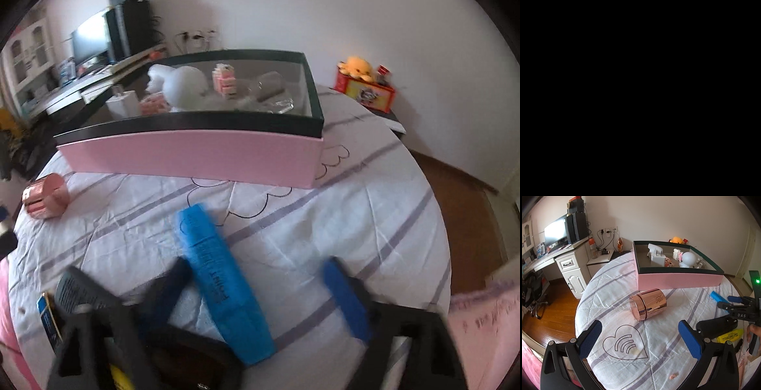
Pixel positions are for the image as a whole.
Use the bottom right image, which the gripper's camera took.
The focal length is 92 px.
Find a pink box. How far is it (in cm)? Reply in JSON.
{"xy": [679, 281], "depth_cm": 20.2}
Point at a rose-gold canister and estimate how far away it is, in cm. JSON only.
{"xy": [648, 305], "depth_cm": 13.7}
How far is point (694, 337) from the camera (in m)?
0.068
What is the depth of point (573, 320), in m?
0.870
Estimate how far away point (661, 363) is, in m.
0.104
